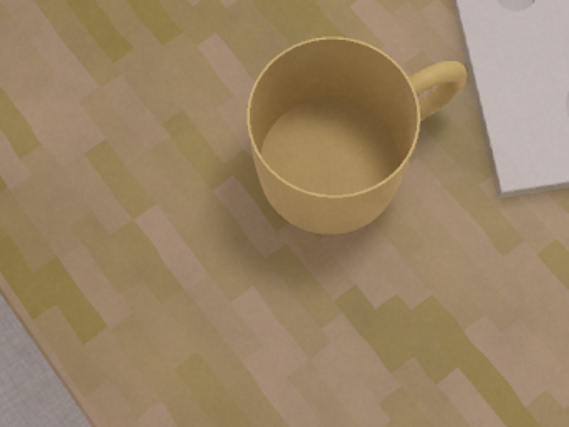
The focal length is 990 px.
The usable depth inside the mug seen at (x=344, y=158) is 6.6 centimetres.
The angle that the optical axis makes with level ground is 74°.
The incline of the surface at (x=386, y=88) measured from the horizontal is 89°.
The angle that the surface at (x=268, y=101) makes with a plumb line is 2°.
